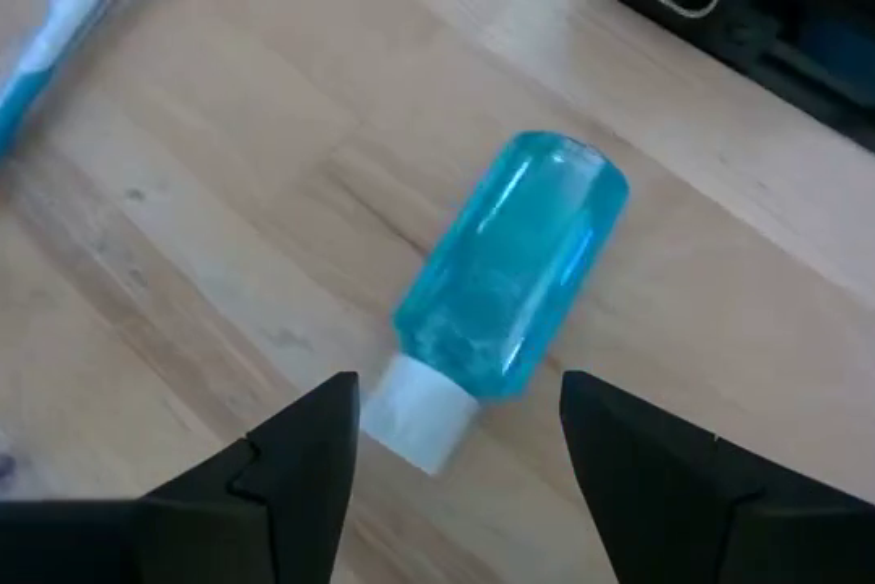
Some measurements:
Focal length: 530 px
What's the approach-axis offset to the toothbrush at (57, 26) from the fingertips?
0.090 m more.

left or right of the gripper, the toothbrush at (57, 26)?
Left for the toothbrush at (57, 26).

